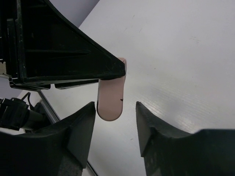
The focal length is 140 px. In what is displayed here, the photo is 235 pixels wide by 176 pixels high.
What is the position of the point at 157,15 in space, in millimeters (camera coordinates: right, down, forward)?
(113, -219, 441)

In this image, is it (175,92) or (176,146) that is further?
(175,92)

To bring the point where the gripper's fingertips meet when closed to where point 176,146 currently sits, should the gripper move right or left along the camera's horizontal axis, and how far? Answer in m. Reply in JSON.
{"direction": "right", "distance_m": 0.024}

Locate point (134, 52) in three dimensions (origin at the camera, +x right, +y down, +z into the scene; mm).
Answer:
(39, -101, 424)

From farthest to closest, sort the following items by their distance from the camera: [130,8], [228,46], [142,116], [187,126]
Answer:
1. [130,8]
2. [228,46]
3. [187,126]
4. [142,116]

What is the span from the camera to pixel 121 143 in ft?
1.05

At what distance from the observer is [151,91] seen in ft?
1.11

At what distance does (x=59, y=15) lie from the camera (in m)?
0.12

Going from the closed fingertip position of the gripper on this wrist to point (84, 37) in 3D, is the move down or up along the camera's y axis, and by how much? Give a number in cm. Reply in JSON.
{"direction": "up", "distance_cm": 6.2}

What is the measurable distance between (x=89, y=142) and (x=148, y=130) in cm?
6.2

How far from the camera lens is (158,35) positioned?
40.3 cm

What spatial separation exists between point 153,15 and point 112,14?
0.20 m

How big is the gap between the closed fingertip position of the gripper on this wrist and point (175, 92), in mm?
200

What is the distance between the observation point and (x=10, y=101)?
40.0 cm

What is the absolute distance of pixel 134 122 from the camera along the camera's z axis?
1.067ft

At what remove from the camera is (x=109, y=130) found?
353 millimetres

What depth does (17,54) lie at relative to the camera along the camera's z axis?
10.4cm

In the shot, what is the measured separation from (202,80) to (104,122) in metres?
0.25

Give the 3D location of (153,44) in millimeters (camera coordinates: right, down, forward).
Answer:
(91, -116, 397)

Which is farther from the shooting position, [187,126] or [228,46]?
[228,46]

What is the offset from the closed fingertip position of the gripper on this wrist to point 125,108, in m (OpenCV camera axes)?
(0.016, 0.034, 0.207)

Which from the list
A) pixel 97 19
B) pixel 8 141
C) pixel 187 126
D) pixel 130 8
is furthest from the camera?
pixel 97 19

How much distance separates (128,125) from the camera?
0.33 m

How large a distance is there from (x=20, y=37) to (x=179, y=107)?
277 millimetres

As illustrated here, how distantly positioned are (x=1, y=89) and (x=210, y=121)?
79.6cm

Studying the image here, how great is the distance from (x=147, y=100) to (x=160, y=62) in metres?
0.10

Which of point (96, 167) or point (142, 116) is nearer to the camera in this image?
point (142, 116)
